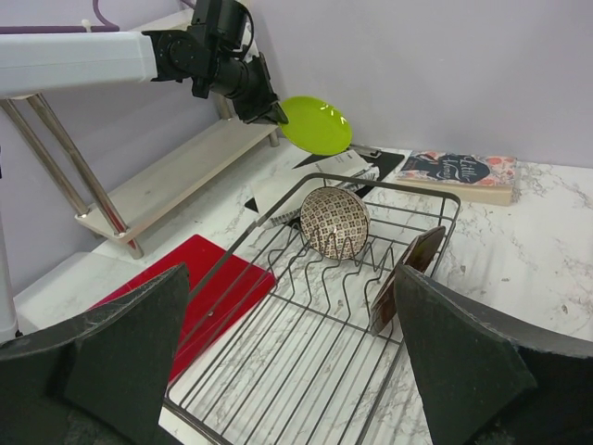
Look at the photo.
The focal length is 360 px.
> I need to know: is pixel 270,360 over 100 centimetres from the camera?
No.
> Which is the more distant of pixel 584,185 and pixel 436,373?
pixel 584,185
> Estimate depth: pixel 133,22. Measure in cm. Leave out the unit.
80.7
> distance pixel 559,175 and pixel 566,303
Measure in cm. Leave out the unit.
30.0
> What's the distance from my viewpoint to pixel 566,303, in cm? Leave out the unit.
45.6
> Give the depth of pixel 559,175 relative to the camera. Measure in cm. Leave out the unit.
64.8
